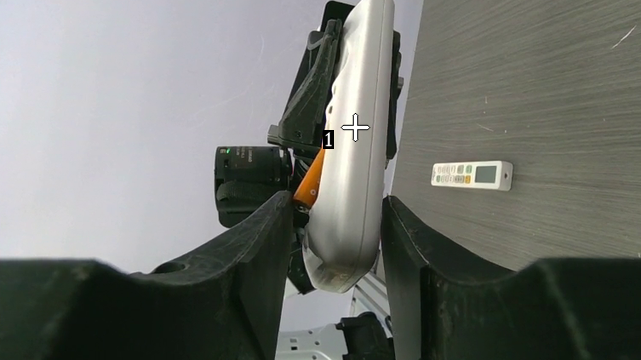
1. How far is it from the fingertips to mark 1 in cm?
3.5
